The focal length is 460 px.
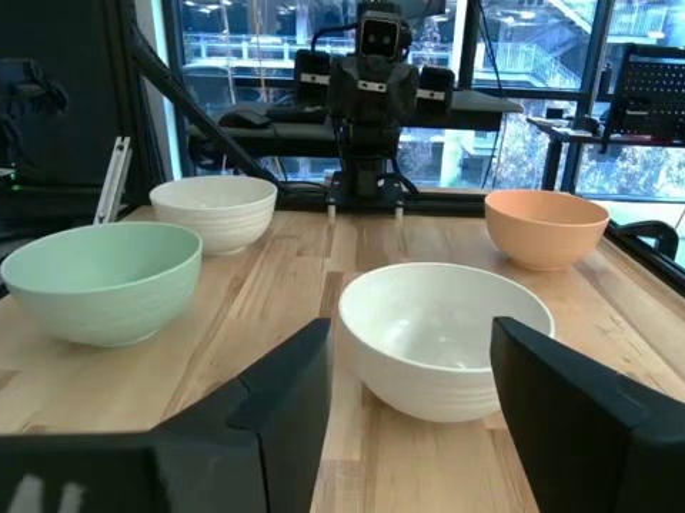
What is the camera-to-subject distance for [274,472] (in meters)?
0.064

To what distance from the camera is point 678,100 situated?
2134mm

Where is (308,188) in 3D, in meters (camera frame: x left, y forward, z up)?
(0.056, 0.806, 0.117)

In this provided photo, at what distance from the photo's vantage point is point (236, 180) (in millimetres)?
652

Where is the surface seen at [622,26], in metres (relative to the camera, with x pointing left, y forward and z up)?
(-2.122, 3.356, 1.745)

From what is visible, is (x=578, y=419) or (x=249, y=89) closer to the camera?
(x=578, y=419)

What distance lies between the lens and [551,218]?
2.022 ft

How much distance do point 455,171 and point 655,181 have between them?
1697 mm

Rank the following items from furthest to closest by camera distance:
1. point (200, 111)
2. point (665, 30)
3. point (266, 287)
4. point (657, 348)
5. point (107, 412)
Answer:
1. point (665, 30)
2. point (200, 111)
3. point (266, 287)
4. point (657, 348)
5. point (107, 412)

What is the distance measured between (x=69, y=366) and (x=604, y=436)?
16.27 inches

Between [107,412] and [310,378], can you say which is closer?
[310,378]

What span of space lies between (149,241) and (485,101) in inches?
38.17

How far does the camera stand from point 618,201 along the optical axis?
11.882 feet

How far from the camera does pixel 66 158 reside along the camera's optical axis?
0.840m

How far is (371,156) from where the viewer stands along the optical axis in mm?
729

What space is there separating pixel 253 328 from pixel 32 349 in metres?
0.181

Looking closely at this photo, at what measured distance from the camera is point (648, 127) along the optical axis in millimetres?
2215

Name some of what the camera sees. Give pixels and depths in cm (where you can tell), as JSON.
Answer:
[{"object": "white bowl", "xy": [444, 335], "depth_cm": 38.1}, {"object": "salmon-orange bowl", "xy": [547, 225], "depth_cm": 50.5}, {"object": "mint green bowl", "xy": [102, 282]}]
